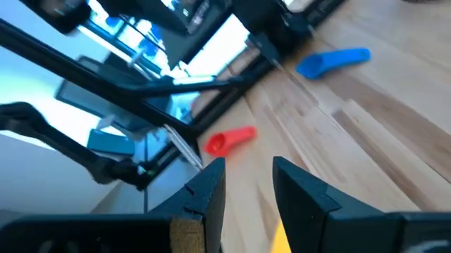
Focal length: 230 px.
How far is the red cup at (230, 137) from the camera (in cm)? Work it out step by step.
Real span ≈ 12.4 cm
Edge pixels: (208, 153), (249, 125)
Apparent span = √((249 - 208)² + (153 - 125)²) = 50 px
Depth = focal length × real span / apparent span = 230 × 12.4 / 50 = 57.0 cm
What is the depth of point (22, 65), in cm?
231.6
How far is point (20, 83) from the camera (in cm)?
237.0
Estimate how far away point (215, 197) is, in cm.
7.2
